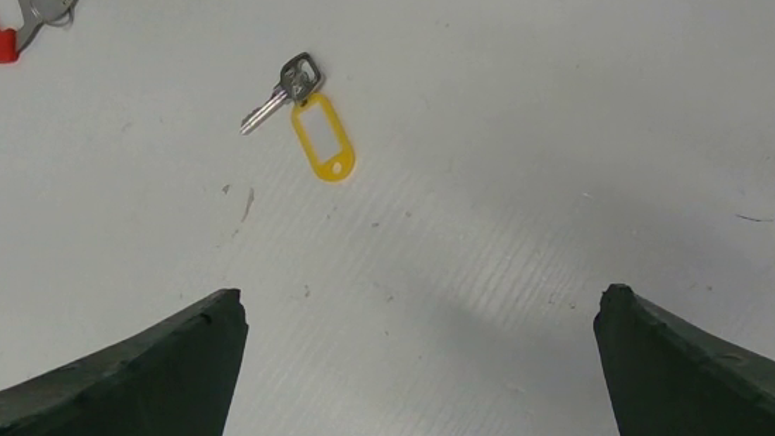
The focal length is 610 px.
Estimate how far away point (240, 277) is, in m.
0.307
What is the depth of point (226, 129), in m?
0.321
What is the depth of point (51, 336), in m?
0.337
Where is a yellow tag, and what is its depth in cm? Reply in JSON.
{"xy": [321, 136], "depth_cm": 30.3}
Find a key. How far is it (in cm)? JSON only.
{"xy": [302, 76], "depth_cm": 30.8}
